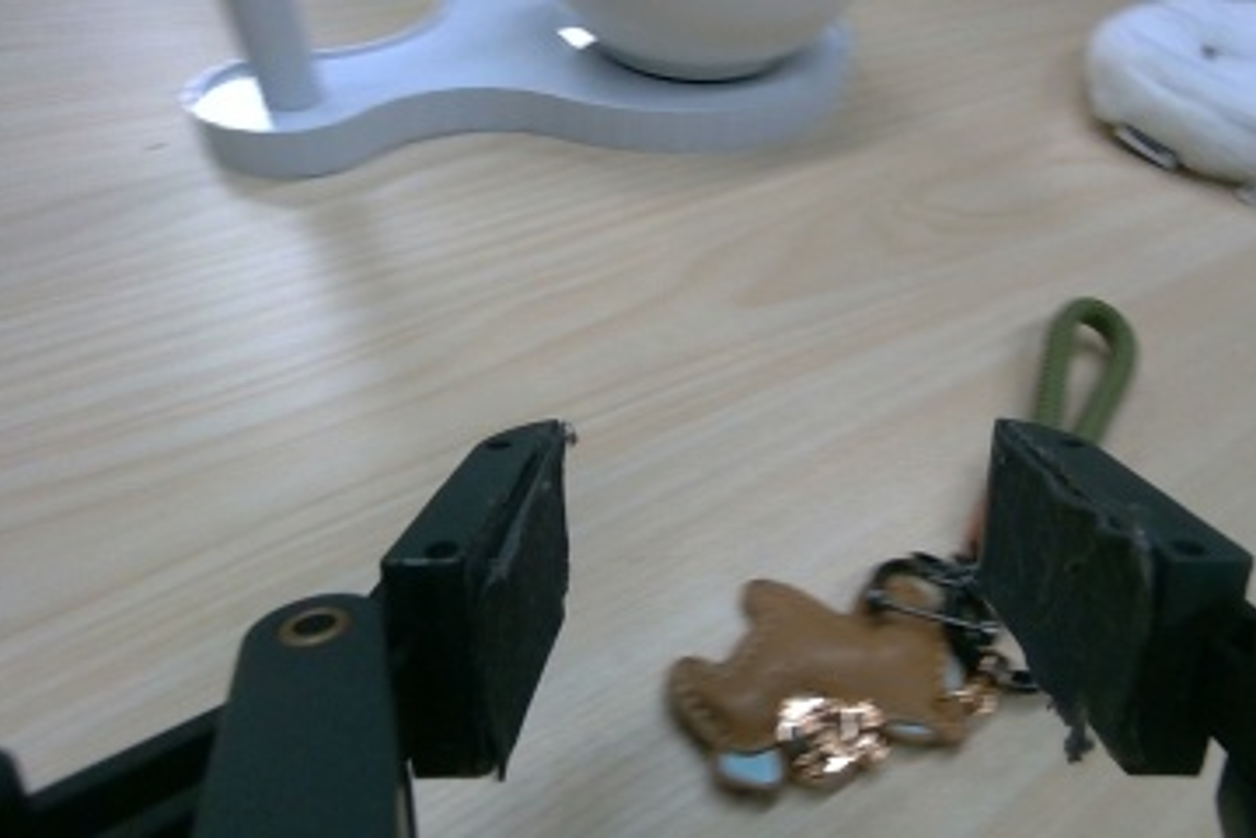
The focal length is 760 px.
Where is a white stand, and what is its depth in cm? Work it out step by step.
Location: (497, 68)
Edges: (186, 89), (839, 89)
Span in pixels = 839 − 186 = 653 px
Physical span ≈ 22.4 cm
Distance = focal length × physical span ÷ span in pixels = 760 × 22.4 ÷ 653 = 26.1 cm
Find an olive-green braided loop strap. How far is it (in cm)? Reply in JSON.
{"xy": [1086, 312], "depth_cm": 20.7}
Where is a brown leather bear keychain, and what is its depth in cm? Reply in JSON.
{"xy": [842, 682], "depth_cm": 13.3}
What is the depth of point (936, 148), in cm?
28.8
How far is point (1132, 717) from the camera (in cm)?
7.1
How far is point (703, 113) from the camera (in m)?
0.261
